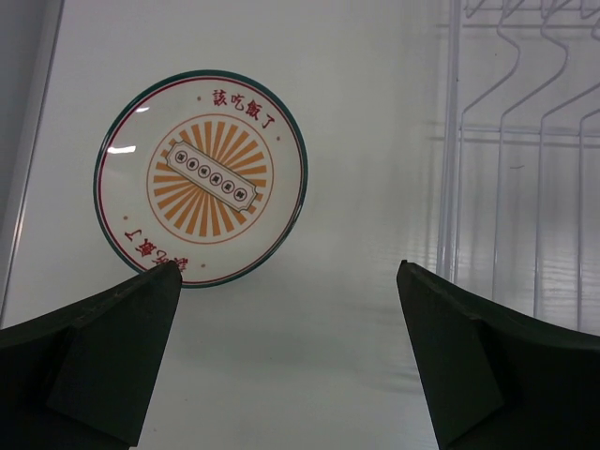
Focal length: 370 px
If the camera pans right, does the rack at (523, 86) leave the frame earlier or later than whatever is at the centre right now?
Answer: later
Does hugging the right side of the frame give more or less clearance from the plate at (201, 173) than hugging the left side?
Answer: more
